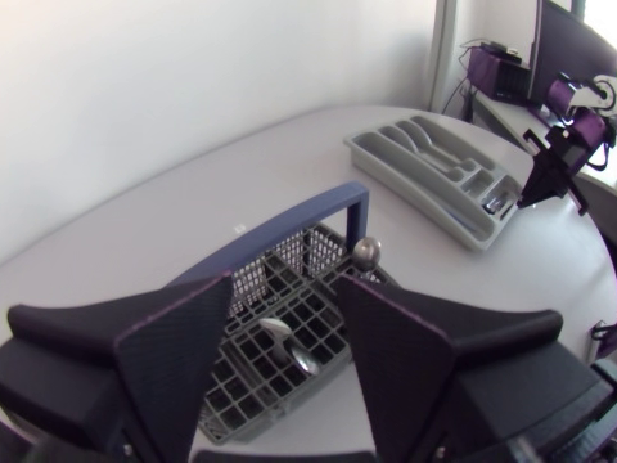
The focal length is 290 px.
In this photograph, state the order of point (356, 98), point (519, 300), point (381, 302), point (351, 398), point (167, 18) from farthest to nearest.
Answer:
point (356, 98) > point (167, 18) > point (519, 300) > point (351, 398) > point (381, 302)

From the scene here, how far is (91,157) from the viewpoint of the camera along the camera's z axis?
1.526 feet

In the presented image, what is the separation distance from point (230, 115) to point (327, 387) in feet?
2.031

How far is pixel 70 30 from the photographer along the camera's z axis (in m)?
0.285

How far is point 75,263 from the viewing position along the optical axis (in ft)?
1.350

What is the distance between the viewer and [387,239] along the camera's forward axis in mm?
475

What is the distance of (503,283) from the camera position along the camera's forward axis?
15.97 inches

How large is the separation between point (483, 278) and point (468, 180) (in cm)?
21.5

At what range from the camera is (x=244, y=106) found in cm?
66.8

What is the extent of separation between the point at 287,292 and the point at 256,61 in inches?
23.01

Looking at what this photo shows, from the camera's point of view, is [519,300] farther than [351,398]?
Yes

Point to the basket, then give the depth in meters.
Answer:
[286,290], 0.269 meters

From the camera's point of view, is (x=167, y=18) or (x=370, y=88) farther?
(x=370, y=88)

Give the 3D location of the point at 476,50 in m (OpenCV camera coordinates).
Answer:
(0.822, -0.825, 1.017)

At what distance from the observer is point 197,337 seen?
7.2 cm

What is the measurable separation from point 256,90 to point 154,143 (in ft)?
0.932

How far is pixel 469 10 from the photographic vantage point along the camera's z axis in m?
1.184

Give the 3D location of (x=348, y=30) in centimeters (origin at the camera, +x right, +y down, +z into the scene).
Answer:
(13.7, -61.0, 73.3)
